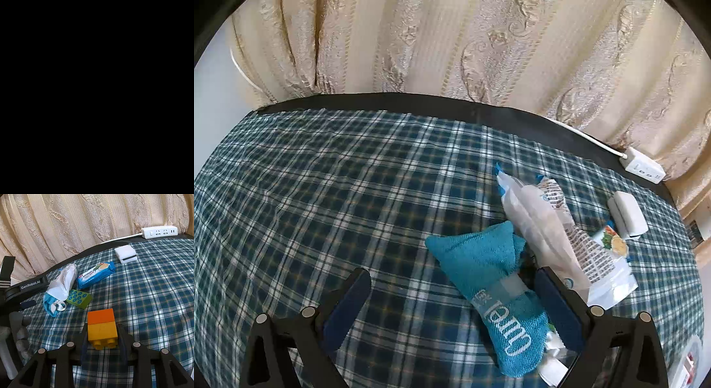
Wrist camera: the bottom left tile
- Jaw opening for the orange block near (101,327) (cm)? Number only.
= 3.2
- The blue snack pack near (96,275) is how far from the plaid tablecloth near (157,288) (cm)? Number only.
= 12.7
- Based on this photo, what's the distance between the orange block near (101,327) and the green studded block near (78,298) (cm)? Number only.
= 9.6
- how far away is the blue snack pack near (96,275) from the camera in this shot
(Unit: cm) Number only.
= 20.4
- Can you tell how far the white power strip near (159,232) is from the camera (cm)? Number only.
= 27.7
